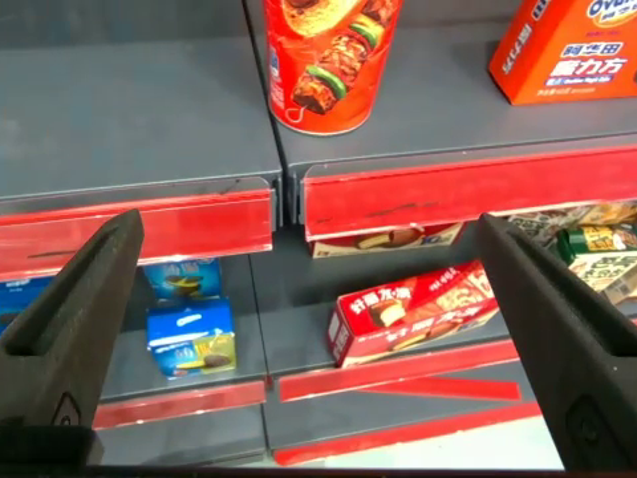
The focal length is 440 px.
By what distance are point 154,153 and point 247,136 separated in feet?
0.186

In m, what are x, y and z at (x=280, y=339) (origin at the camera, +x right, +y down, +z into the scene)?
(-0.055, 0.144, 0.620)

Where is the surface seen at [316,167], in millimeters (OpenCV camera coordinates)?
(-2, -41, 253)

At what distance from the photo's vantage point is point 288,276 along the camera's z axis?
26.49 inches

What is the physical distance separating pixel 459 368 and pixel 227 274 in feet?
1.227

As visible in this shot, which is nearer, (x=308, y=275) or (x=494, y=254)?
(x=494, y=254)

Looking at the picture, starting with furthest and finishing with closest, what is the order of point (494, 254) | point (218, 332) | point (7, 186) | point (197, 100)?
point (218, 332) → point (197, 100) → point (7, 186) → point (494, 254)

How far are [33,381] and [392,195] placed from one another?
221 mm

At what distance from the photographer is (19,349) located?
2.86 inches

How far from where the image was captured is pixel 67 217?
0.226 meters

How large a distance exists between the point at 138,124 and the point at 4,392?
8.94 inches

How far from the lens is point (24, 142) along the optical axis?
9.58 inches

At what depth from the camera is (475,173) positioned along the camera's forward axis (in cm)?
27.0

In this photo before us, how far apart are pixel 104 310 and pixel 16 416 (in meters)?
0.033

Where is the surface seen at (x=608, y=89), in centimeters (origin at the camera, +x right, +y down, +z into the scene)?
(19.0, -9.8, 30.0)

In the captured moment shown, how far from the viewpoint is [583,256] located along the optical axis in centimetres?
58.2

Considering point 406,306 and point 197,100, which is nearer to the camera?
point 197,100

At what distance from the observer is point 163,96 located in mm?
275

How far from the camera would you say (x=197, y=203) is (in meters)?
0.237

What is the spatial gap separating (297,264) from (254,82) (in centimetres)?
42.2

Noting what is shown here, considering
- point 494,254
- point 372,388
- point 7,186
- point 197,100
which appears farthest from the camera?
point 372,388

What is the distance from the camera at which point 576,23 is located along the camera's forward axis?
0.250 metres

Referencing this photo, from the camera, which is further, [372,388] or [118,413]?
[372,388]
